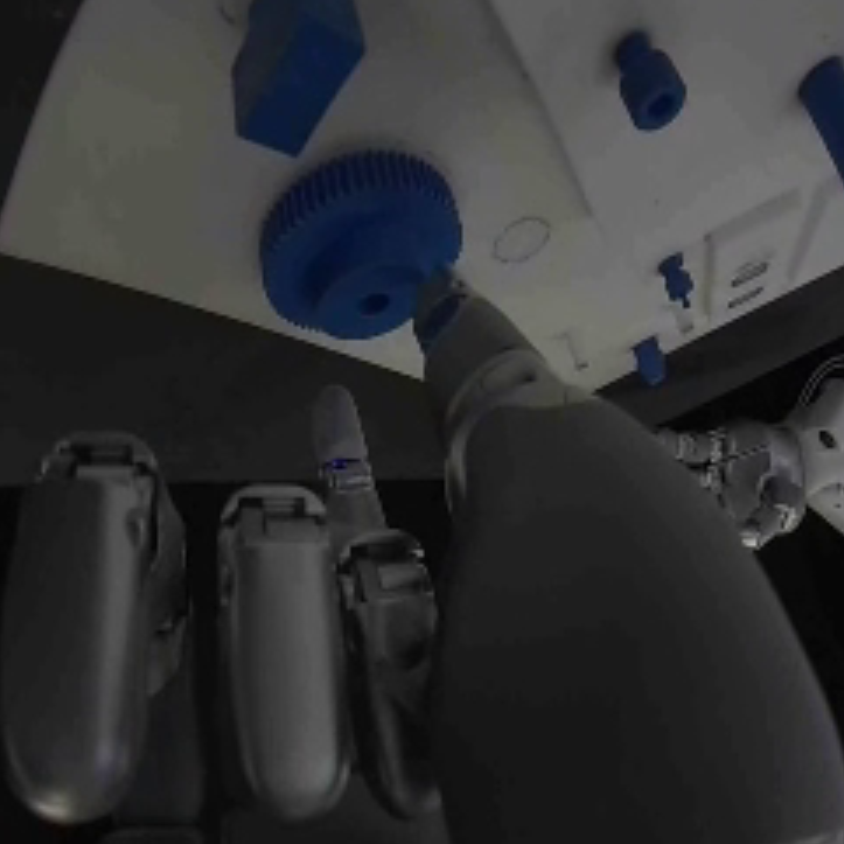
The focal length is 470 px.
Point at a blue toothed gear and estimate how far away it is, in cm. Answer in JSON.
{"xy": [348, 250], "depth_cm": 11.8}
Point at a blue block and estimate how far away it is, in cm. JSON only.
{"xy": [299, 50], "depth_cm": 5.5}
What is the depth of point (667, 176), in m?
0.13
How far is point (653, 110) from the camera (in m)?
0.09
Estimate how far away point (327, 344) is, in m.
0.19
